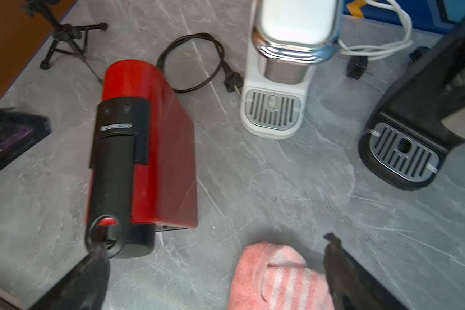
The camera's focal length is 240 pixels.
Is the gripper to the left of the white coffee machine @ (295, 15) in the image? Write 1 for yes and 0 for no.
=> 1
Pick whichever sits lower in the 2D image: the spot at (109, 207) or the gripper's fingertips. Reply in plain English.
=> The gripper's fingertips are lower in the 2D image.
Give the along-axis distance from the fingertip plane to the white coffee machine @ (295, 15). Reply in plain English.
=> Along the tool axis, the white coffee machine @ (295, 15) sits beyond the tool tip by 222 mm.
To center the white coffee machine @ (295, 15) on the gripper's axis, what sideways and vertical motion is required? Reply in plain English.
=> In the gripper's own frame, pointing the fingers straight at the white coffee machine @ (295, 15) calls for a shift of 83 mm to the right and 66 mm up.
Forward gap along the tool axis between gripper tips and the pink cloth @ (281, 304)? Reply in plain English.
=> In the gripper's forward direction, the gap from the tips to the pink cloth @ (281, 304) measures 122 mm.
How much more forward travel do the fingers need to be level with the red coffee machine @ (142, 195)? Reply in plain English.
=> The forward offset of the red coffee machine @ (142, 195) from the gripper's fingertips along the gripper's axis is 125 mm.
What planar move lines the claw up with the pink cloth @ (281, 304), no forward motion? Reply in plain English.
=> The lateral and vertical move bringing the gripper in line with the pink cloth @ (281, 304) is 83 mm to the right and 256 mm down.
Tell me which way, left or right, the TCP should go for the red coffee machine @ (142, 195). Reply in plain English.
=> Relative to my fingers, the red coffee machine @ (142, 195) is on my left.
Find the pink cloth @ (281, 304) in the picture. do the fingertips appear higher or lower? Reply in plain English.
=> The fingertips are higher in the picture.
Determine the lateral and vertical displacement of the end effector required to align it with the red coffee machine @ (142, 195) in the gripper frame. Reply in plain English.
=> The sideways and vertical offset from the gripper's axis to the red coffee machine @ (142, 195) is 78 mm to the left and 85 mm down.
